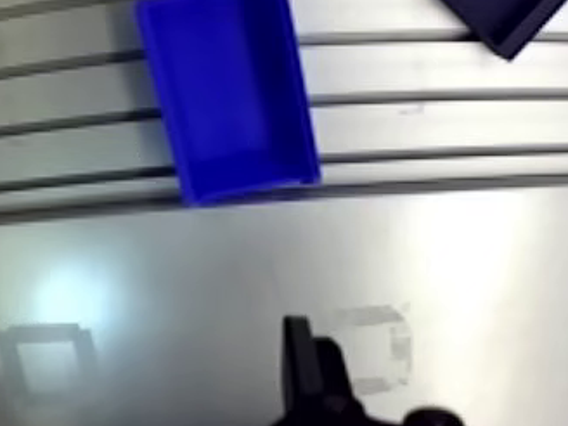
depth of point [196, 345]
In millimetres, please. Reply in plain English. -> 602 millimeters, roughly.
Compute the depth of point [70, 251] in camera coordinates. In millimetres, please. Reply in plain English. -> That's 558 millimeters.
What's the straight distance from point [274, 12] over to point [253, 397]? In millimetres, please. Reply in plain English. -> The distance is about 355 millimeters.
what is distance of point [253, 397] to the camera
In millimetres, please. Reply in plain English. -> 620 millimeters, roughly.
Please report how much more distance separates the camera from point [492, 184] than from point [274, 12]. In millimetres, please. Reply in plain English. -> Just about 75 millimeters.
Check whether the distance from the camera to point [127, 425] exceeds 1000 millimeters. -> No
